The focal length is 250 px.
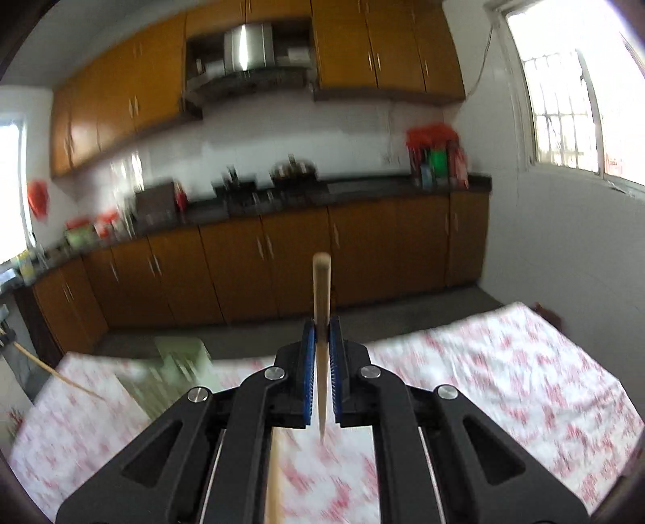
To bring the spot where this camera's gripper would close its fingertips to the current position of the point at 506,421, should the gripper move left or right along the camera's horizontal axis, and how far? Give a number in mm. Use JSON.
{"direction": "right", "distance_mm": 265}

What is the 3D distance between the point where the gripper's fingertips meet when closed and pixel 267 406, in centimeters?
6.8

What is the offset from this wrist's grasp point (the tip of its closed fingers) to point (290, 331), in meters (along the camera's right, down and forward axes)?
(-0.202, 0.405, 1.406)

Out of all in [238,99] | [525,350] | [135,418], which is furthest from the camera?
[238,99]

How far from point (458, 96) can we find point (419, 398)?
2.098 metres

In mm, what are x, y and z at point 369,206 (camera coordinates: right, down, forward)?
(274, -321, 1398)

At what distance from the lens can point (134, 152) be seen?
156.3 centimetres

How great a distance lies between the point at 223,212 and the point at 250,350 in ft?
2.737

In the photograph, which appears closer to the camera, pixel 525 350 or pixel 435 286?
pixel 525 350

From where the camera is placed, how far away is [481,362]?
0.355m

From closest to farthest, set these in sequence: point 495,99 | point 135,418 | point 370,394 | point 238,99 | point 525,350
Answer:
point 370,394 → point 135,418 → point 525,350 → point 495,99 → point 238,99

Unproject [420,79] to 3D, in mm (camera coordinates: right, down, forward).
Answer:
(700, -1296, 1312)

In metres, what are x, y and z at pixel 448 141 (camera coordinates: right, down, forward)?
(0.999, -0.947, 1.614)

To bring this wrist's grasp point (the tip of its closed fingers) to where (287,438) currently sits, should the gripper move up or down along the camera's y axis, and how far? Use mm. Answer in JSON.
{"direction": "down", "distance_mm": 207}

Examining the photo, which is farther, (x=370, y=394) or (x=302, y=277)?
(x=302, y=277)

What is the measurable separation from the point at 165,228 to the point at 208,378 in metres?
1.379

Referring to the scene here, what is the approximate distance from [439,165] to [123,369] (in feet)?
6.937

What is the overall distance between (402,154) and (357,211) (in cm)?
88.4

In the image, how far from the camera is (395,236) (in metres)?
1.477

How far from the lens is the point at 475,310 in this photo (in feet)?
4.824

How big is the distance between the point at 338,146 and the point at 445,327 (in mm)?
1509

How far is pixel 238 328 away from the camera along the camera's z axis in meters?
1.593

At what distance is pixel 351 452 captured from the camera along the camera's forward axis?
250 mm

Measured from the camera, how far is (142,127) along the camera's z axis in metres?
1.208

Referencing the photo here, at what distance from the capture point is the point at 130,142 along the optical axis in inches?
55.37

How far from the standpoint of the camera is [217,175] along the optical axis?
1.751m
